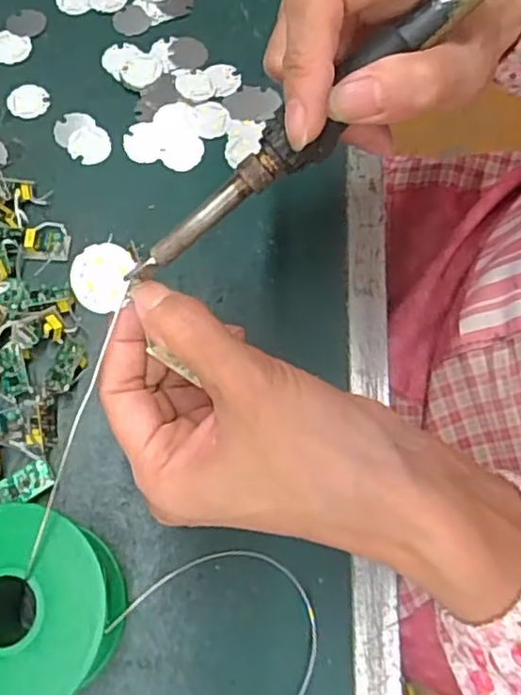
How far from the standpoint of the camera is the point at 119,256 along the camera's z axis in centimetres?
24.5

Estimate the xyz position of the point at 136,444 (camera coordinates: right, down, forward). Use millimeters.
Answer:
(-44, 33, 245)

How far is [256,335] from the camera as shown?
0.36 meters

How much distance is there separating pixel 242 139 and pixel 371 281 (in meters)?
0.11

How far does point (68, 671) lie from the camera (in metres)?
0.24

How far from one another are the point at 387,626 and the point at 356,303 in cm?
14.7

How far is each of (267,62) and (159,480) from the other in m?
0.15

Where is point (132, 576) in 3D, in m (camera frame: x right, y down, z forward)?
(-0.058, 0.100, 0.318)

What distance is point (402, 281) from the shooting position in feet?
1.69

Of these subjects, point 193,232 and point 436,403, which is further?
point 436,403

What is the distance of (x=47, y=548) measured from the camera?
0.825 ft

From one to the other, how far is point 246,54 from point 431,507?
0.30 meters

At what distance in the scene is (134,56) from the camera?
1.298ft

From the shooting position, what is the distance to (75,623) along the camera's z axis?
246mm

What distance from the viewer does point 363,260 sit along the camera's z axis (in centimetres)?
37.0

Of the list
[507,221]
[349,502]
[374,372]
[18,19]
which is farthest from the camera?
[507,221]

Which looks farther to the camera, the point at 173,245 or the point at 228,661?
the point at 228,661

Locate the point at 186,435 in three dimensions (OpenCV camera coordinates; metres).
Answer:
(-0.027, 0.030, 0.246)

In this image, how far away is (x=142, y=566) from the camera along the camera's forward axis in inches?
12.58

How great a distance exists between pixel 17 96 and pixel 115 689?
312mm

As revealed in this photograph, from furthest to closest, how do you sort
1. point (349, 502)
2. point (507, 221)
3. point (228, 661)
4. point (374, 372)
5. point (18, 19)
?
point (507, 221) > point (18, 19) > point (374, 372) > point (228, 661) > point (349, 502)

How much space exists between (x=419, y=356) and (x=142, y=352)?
270 millimetres

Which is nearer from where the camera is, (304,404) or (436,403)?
(304,404)
